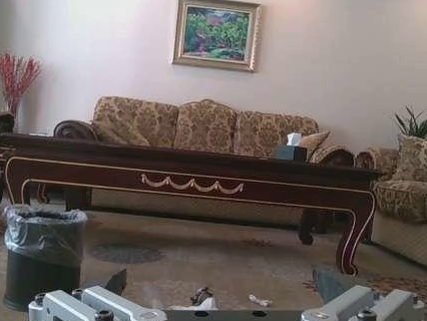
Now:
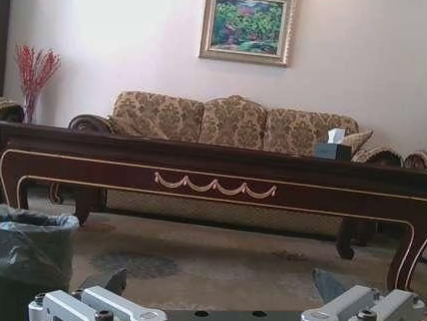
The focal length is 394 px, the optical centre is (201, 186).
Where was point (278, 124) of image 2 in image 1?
[246, 126]
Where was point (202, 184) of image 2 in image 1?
[182, 183]
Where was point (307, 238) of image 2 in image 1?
[273, 228]
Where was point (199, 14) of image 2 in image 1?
[172, 23]
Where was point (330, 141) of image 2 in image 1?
[289, 144]
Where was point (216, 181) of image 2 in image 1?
[193, 180]
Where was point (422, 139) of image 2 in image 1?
[375, 137]
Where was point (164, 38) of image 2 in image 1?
[140, 46]
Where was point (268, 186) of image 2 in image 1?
[237, 183]
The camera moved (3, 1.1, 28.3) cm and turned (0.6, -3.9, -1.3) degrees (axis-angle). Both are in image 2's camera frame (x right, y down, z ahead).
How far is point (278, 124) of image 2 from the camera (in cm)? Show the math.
Match in image 1: (246, 126)
Lens distortion: small
Corrected for the turn = (246, 126) rotated by (-0.6, 3.9, 1.3) degrees = (275, 131)
Parallax in y = 131 - 124 = 7 px, too small to triangulate
Estimated depth ≈ 321.6 cm
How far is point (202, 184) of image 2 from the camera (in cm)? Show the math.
Match in image 1: (182, 183)
Lens distortion: small
Corrected for the turn = (182, 183) rotated by (-0.6, 3.9, 1.3) degrees = (209, 187)
Parallax in x = 209 - 202 = 7 px, too small to triangulate
Estimated depth ≈ 146.5 cm
